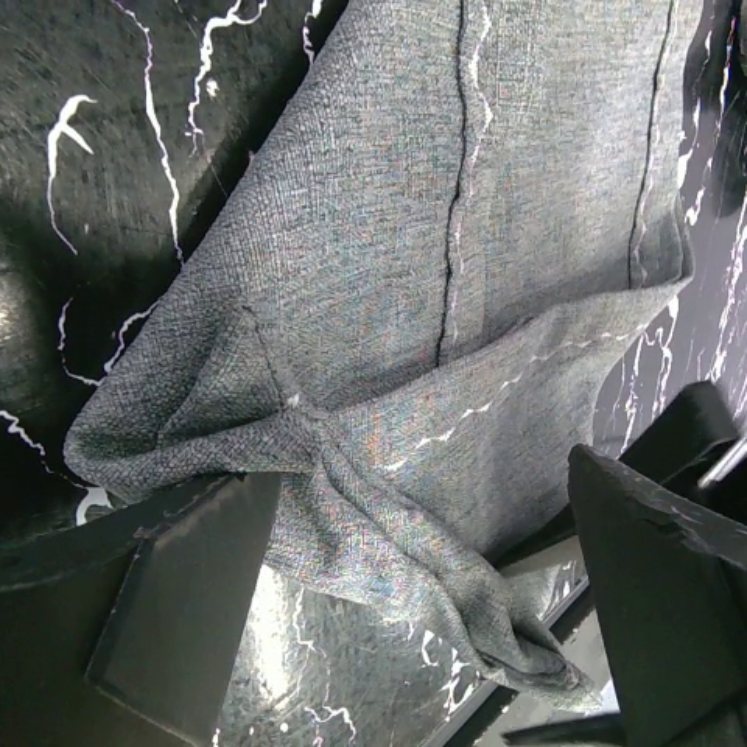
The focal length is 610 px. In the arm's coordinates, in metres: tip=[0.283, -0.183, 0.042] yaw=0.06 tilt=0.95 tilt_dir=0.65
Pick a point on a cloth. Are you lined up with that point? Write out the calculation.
Cloth: pixel (397, 322)
Going straight down, the gripper lands at: (333, 419)
Offset right in the image ≈ 0.028 m
Offset up in the image ≈ 0.021 m
Image right, in the arm's axes = (cos(yaw), sin(yaw)) = (cos(0.06), sin(0.06)) = (0.998, 0.060)
Image up, in the arm's axes = (-sin(yaw), cos(yaw)) = (-0.060, 0.998)
Move = offset right × image right + offset up × image up = 0.028 × (0.998, 0.060) + 0.021 × (-0.060, 0.998) = (0.027, 0.023) m
Target = tip + move = (0.283, -0.183) + (0.027, 0.023) = (0.310, -0.160) m
Distance to move = √(0.027² + 0.023²) = 0.035 m
Lined up (within 0.02 m)? 0.035 ≥ 0.02, so no
